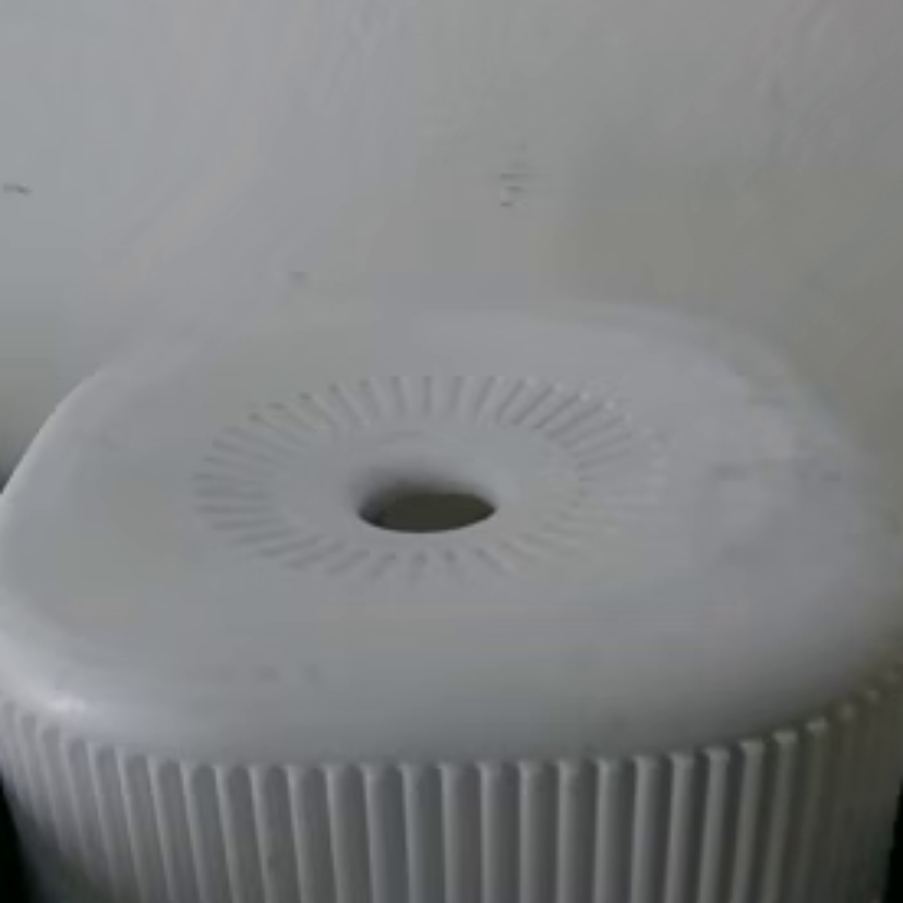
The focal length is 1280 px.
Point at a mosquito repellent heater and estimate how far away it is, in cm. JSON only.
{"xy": [433, 734], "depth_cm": 6.2}
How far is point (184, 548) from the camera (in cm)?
7.5
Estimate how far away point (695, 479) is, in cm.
7.6
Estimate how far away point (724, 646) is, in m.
0.06
